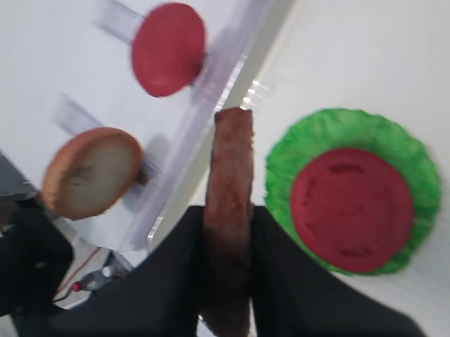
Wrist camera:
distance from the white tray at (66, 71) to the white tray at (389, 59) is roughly 34.4 cm
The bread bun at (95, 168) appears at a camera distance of 29.8 cm.
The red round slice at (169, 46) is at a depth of 27.6 cm.
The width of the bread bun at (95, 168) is 8.8 cm.
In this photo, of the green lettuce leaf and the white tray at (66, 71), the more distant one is the white tray.
